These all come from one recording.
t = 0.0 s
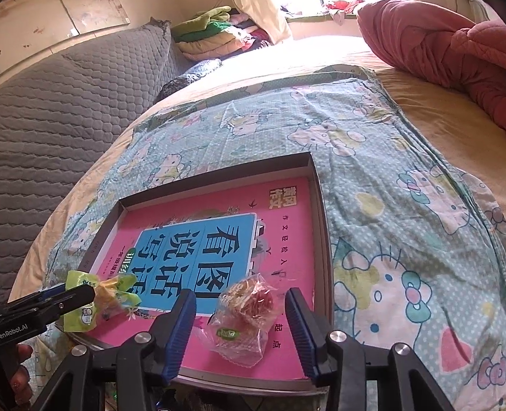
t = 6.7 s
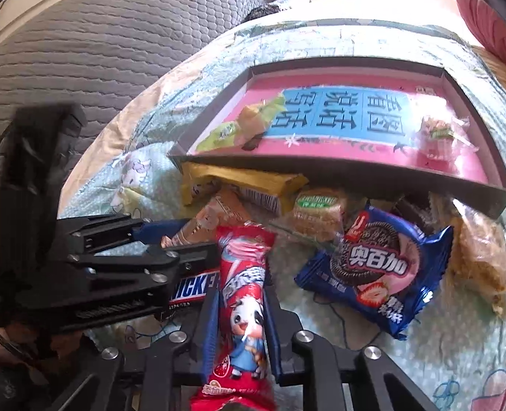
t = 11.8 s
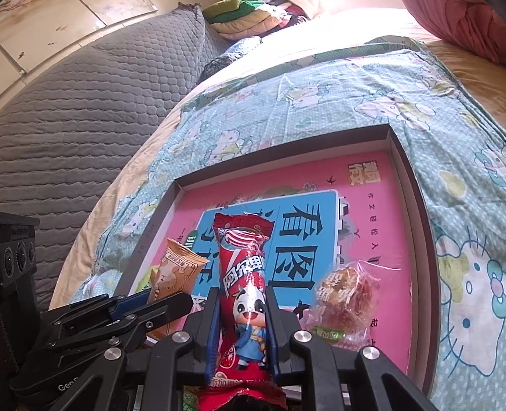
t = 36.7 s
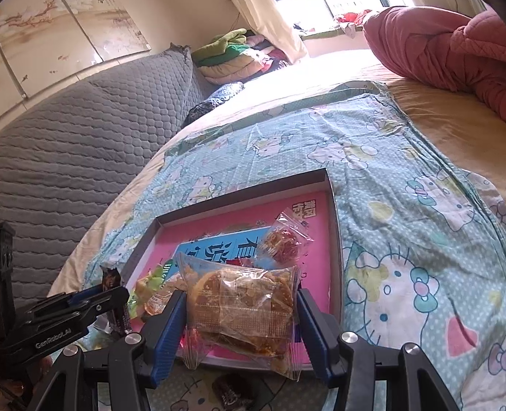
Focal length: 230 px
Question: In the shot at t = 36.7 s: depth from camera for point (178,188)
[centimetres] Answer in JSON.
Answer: {"estimate_cm": 51}

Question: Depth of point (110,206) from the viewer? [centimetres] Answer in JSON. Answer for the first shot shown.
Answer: {"estimate_cm": 38}

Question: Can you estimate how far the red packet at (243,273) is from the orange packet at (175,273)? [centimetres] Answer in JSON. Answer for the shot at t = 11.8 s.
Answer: {"estimate_cm": 7}

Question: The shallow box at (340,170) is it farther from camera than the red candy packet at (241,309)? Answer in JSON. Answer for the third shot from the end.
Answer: {"estimate": true}

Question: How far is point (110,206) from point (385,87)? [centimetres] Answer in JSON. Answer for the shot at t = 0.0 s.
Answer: {"estimate_cm": 64}

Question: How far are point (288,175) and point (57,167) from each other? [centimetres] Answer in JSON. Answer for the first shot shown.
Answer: {"estimate_cm": 77}

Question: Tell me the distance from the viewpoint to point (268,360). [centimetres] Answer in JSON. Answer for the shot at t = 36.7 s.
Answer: {"estimate_cm": 10}

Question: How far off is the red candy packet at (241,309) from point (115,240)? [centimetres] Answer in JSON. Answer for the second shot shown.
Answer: {"estimate_cm": 12}

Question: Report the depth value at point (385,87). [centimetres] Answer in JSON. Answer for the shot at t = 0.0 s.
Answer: {"estimate_cm": 39}

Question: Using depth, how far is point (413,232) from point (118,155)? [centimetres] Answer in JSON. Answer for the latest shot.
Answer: {"estimate_cm": 99}

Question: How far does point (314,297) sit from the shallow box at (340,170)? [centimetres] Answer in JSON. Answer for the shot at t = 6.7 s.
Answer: {"estimate_cm": 8}

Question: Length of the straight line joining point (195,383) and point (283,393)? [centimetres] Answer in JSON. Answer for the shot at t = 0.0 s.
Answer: {"estimate_cm": 6}

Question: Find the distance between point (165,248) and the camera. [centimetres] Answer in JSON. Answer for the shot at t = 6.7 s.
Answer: {"estimate_cm": 13}

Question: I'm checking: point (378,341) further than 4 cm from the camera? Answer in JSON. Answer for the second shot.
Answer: {"estimate": true}

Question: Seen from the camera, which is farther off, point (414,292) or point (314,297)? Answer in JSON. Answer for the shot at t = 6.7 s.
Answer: {"estimate": "point (314,297)"}

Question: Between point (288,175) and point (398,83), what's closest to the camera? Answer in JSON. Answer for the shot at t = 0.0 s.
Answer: {"estimate": "point (288,175)"}

